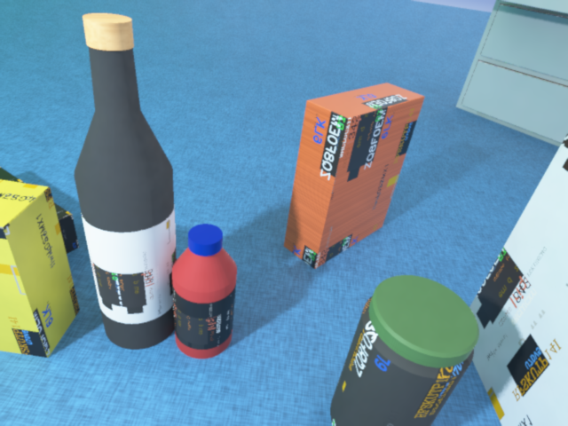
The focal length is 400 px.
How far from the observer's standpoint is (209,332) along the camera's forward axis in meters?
0.383

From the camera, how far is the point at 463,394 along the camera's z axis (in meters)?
0.408

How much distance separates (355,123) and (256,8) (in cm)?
223.3

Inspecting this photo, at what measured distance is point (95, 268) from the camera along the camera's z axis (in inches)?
13.91

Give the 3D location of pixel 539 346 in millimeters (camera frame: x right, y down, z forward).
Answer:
(222, 116, 346)

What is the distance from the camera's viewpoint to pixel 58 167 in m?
0.665

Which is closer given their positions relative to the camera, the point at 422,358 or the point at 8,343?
the point at 422,358

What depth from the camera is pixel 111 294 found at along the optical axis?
36.0 centimetres

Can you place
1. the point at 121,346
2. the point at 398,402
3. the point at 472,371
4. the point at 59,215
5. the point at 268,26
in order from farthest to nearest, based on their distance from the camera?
the point at 268,26, the point at 59,215, the point at 472,371, the point at 121,346, the point at 398,402

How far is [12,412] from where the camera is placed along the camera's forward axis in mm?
340

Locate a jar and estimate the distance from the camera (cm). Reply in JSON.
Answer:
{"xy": [405, 355], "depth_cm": 26.4}

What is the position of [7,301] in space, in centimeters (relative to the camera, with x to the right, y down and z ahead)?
(-23.7, 7.6, 34.1)

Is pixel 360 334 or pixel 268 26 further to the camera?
pixel 268 26

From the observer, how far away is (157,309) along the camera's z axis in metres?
0.384

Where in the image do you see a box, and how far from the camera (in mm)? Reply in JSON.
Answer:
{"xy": [348, 168], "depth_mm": 466}

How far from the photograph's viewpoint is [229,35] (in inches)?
64.96

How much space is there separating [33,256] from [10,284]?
2.7cm

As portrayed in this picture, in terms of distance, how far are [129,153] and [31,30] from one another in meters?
1.397

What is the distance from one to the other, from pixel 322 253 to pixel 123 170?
0.984ft

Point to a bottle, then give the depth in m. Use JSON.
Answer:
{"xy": [204, 294], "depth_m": 0.352}
